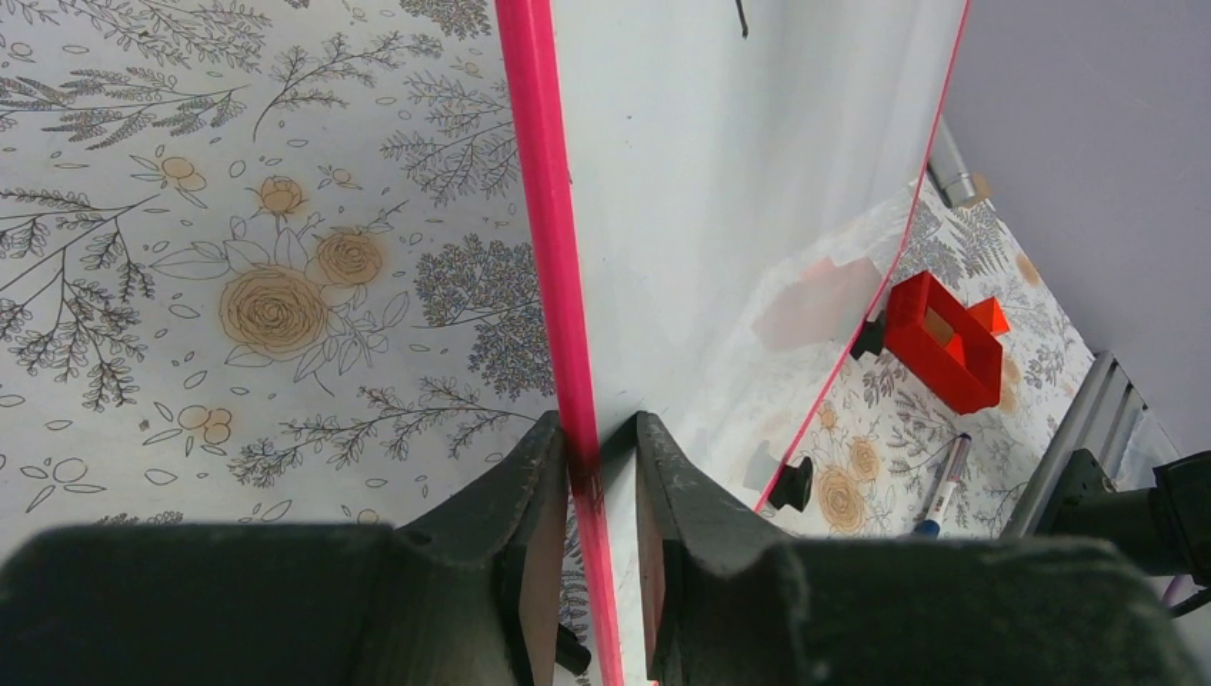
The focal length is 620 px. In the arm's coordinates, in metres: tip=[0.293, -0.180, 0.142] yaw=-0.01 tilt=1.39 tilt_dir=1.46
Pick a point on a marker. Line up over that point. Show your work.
Marker: at (956, 460)
Where the gripper would land: (599, 427)
Offset right in the image ≈ 0.369 m
Offset up in the image ≈ 0.086 m (as if seen from straight overhead; perspective puts the point's pixel below the landing spot)
Image right, in the arm's axes = (cos(yaw), sin(yaw)) = (cos(-0.01), sin(-0.01)) = (1.000, -0.010)
Image up, in the arm's axes = (-sin(yaw), cos(yaw)) = (0.010, 1.000)
Move = offset right × image right + offset up × image up = 0.369 × (1.000, -0.010) + 0.086 × (0.010, 1.000) = (0.370, 0.082) m
New position = tip + move = (0.293, -0.180) + (0.370, 0.082) = (0.663, -0.098) m
Length of the move = √(0.370² + 0.082²) = 0.379 m
Already lined up (within 0.02 m)? 0.379 ≥ 0.02, so no
